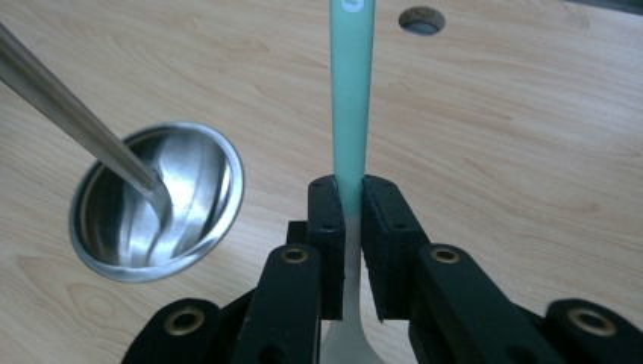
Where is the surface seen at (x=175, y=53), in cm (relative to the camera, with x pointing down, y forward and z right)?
(-14.1, 36.1, -16.0)

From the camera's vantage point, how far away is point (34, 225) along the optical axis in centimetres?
27.1

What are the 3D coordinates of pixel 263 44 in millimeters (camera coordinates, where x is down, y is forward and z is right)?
(-149, 358, -63)

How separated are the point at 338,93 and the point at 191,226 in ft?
0.697

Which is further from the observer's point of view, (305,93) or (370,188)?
(305,93)

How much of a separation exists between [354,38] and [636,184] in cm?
29.3

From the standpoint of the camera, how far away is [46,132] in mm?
319

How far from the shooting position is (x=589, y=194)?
25.1 cm

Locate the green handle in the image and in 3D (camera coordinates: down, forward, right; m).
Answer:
[351, 91], at (-0.023, 0.085, 0.008)

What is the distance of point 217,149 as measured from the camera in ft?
0.957

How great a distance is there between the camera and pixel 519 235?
0.789ft

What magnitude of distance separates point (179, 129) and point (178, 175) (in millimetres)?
49

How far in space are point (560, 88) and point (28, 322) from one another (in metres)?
0.472

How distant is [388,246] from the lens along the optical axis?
7.5 centimetres

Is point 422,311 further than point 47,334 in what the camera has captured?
No

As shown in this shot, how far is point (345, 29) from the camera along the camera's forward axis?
0.258ft

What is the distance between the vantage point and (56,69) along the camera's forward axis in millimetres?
363

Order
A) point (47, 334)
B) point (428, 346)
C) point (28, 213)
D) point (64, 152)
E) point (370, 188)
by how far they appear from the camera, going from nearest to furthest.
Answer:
1. point (428, 346)
2. point (370, 188)
3. point (47, 334)
4. point (28, 213)
5. point (64, 152)
